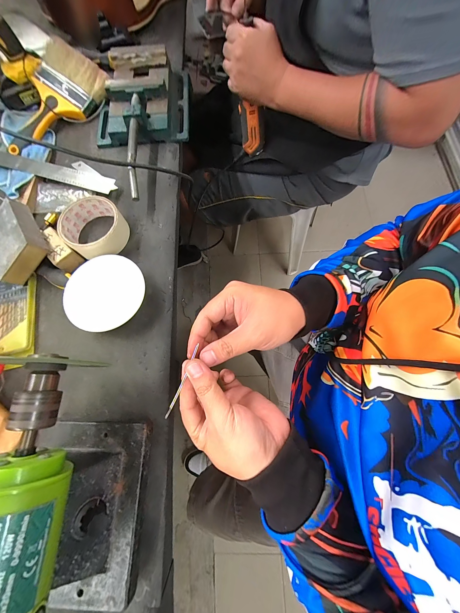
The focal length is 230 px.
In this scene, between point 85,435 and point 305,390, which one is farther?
point 305,390

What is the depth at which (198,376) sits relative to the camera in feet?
0.69

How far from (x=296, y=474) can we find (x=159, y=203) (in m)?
0.40

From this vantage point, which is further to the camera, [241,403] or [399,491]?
[241,403]

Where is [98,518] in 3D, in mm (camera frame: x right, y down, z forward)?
(-115, 186, 202)

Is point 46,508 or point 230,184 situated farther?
point 230,184

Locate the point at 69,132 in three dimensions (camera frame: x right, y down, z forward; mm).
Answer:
(-300, -325, 431)

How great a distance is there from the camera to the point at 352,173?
59.2cm

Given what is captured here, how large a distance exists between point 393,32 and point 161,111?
34.8 cm

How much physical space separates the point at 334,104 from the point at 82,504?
2.140ft

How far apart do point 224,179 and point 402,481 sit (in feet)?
2.25

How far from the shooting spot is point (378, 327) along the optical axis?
0.23m

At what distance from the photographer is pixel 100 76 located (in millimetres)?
418

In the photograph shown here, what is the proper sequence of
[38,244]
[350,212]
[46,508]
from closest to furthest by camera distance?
[46,508], [38,244], [350,212]

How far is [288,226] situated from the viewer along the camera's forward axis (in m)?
1.12

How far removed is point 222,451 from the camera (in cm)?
19.9

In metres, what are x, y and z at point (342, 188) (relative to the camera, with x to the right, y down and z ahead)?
(0.314, -0.327, 0.642)

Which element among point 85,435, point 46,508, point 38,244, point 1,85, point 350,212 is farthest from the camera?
point 350,212

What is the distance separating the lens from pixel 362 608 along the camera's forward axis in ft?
0.59

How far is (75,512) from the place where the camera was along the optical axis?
8.10 inches

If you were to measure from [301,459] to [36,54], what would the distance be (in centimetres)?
75.8

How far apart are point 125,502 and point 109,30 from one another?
2.570 feet

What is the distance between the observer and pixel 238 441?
193 mm
